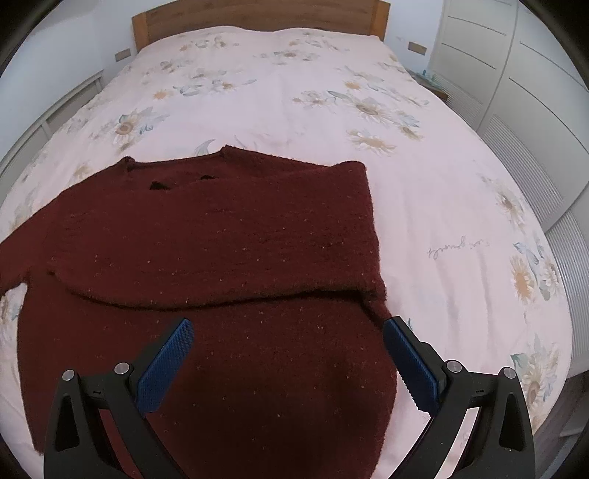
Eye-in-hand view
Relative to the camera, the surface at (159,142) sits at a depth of 0.319 m.
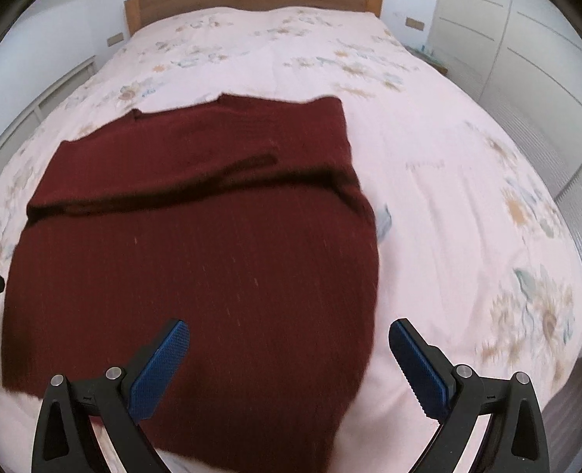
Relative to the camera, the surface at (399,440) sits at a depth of 0.118 m.
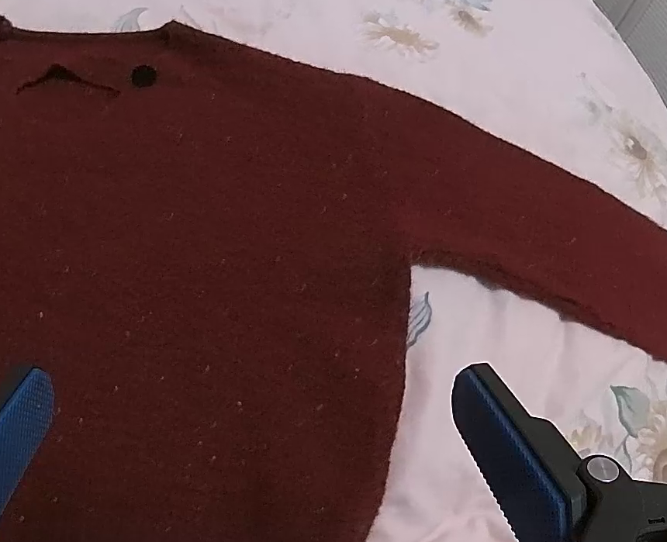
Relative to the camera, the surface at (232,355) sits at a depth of 0.269 m.
